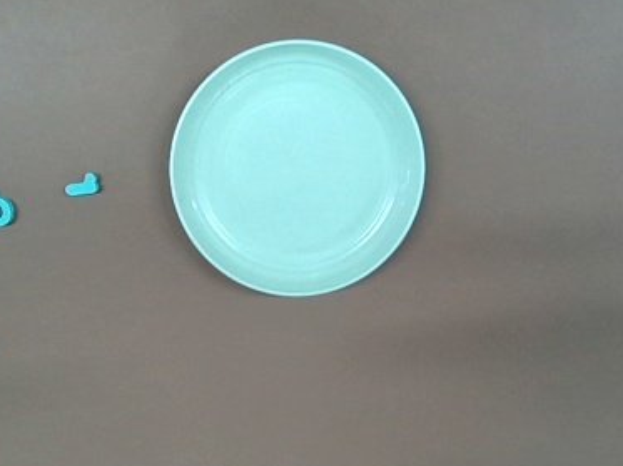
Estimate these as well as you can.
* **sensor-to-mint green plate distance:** 20.4 inches
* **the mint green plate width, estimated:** 7.7 inches
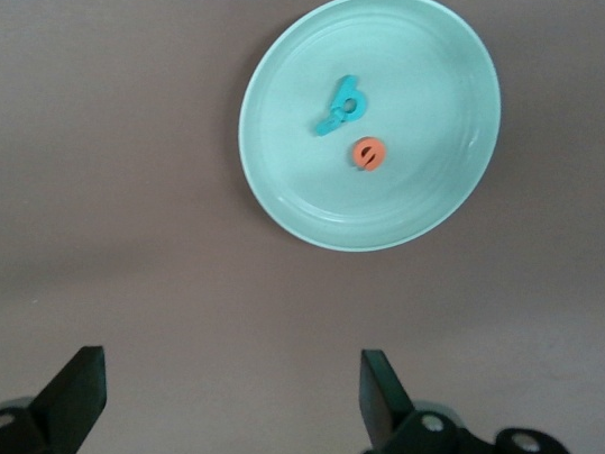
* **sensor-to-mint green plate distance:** 13.0 inches
